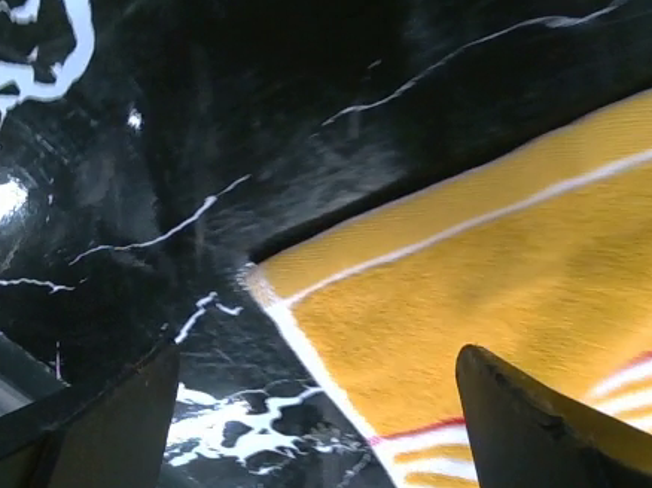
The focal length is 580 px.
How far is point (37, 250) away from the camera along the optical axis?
148 millimetres

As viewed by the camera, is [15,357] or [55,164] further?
[15,357]

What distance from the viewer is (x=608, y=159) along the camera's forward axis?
13.4cm

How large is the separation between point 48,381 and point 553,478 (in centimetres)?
15.5

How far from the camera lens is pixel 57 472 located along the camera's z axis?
80 mm

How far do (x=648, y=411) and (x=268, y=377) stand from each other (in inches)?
5.15

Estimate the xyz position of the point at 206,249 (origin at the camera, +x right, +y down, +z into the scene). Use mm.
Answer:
(-31, 2, 149)

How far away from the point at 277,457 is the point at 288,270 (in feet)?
0.31

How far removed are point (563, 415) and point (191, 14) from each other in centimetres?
9.9

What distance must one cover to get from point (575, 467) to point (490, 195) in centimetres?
7.3

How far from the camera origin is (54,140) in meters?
0.13

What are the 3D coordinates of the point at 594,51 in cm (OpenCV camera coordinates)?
(5.5, -3.9, 12.1)

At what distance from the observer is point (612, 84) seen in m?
0.12

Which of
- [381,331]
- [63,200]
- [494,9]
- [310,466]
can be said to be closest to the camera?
[494,9]

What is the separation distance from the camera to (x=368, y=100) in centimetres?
12.6

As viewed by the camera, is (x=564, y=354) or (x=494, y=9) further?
(x=564, y=354)

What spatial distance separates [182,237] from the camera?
0.482 ft

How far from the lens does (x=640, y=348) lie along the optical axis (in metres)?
0.17

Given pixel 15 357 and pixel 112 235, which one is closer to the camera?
pixel 112 235

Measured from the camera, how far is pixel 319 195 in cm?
14.0

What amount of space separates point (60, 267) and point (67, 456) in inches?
3.12

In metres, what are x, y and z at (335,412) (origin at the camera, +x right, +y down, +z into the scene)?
(0.003, 0.058, 0.195)

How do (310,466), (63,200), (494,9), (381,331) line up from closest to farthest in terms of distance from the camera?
(494,9)
(63,200)
(381,331)
(310,466)
